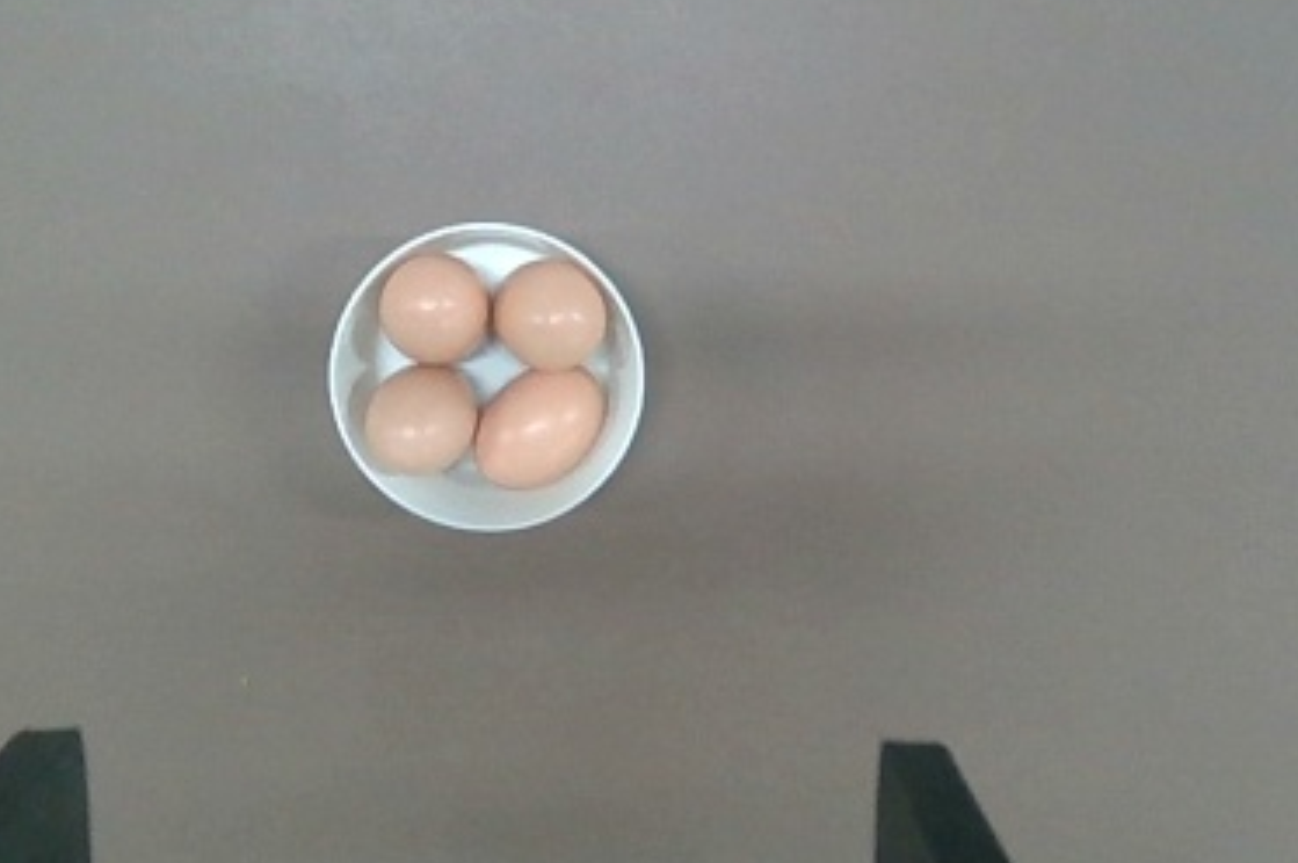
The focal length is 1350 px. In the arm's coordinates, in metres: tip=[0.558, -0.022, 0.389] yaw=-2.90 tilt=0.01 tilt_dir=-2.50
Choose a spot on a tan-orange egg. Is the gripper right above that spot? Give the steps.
Tan-orange egg: pixel (429, 297)
Where the gripper would land: (534, 343)
Error right in the picture ≈ -0.039 m
Error up in the picture ≈ 0.018 m
Picture right, in the arm's axes = (cos(yaw), sin(yaw)) = (cos(-2.90), sin(-2.90)) = (-0.971, -0.239)
Picture up, in the arm's axes = (-sin(yaw), cos(yaw)) = (0.239, -0.971)
Move = error right × picture right + error up × picture up = -0.039 × (-0.971, -0.239) + 0.018 × (0.239, -0.971) = (0.042, -0.008) m
Target = tip + move = (0.558, -0.022) + (0.042, -0.008) = (0.600, -0.030) m
Length of the move = √(0.042² + (-0.008)²) = 0.043 m
Lined up (within 0.02 m)? 0.043 ≥ 0.02, so no
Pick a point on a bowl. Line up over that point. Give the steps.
Bowl: pixel (461, 502)
Where the gripper would land: (534, 343)
Error right in the picture ≈ -0.030 m
Error up in the picture ≈ -0.064 m
Picture right, in the arm's axes = (cos(yaw), sin(yaw)) = (cos(-2.90), sin(-2.90)) = (-0.971, -0.239)
Picture up, in the arm's axes = (-sin(yaw), cos(yaw)) = (0.239, -0.971)
Move = error right × picture right + error up × picture up = -0.030 × (-0.971, -0.239) + (-0.064) × (0.239, -0.971) = (0.014, 0.069) m
Target = tip + move = (0.558, -0.022) + (0.014, 0.069) = (0.572, 0.047) m
Length of the move = √(0.014² + 0.069²) = 0.070 m
Lined up to begin with (within 0.02 m)? 0.070 ≥ 0.02, so no
